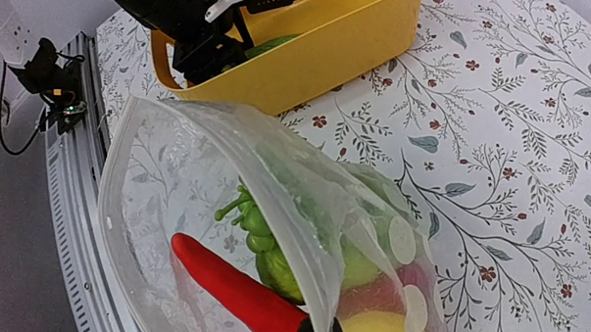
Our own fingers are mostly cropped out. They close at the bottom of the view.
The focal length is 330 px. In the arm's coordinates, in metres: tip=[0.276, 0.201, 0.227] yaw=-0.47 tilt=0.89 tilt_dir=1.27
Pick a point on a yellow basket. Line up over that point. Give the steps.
Yellow basket: at (354, 16)
Spot straight below the gripper: (367, 308)
Offset right in the image: about 0.016 m, after correcting for the viewing angle (in raw pixels, the point is left of the landing spot)
Offset up in the image: about 0.246 m
Image right, in the arm's axes = (cos(yaw), sin(yaw)) = (cos(-0.47), sin(-0.47)) = (0.892, -0.453)
Image up, in the arm's axes = (-sin(yaw), cos(yaw)) = (0.453, 0.892)
Move = offset right * image right + offset up * image up = 0.016 * (0.892, -0.453) + 0.246 * (0.453, 0.892) = (0.126, 0.212) m
Goal = tip + move = (0.276, 0.201) + (0.126, 0.212) = (0.402, 0.413) m
Distance to move = sqrt(0.126^2 + 0.212^2) = 0.247 m
Already lined up (within 0.02 m)? 0.247 >= 0.02, so no
